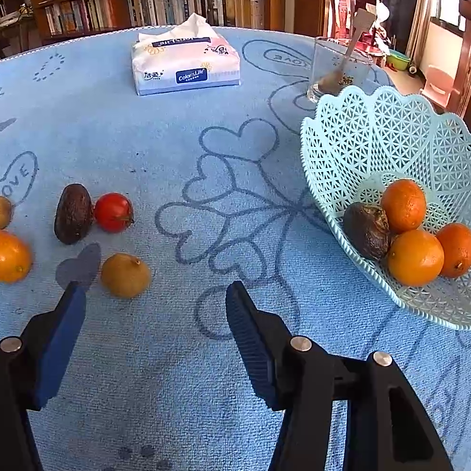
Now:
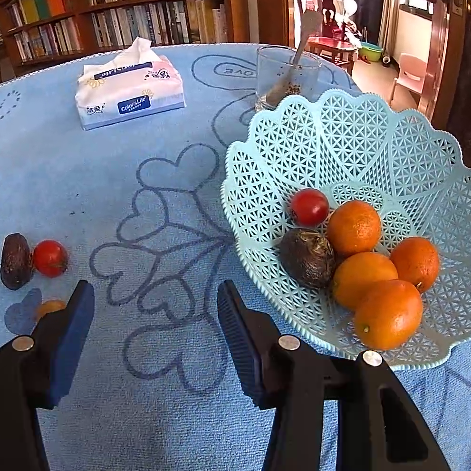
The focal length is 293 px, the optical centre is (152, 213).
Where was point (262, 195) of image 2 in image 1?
[325, 170]
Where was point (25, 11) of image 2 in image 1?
out of view
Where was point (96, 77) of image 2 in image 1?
[154, 45]
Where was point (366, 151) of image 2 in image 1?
[411, 147]
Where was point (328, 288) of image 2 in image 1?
[385, 259]
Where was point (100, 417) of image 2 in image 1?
[169, 381]
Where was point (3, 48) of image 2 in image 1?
[32, 20]
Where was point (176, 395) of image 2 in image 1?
hidden
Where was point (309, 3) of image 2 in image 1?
[342, 4]
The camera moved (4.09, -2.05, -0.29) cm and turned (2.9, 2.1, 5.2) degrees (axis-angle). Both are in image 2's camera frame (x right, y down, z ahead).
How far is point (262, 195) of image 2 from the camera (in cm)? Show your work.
In image 1: (325, 170)
Lens distortion: too large to triangulate
Depth by eye ≈ 19.7 cm
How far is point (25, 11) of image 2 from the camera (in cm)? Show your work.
In image 1: out of view, so can't triangulate
Depth by eye ≈ 146.5 cm
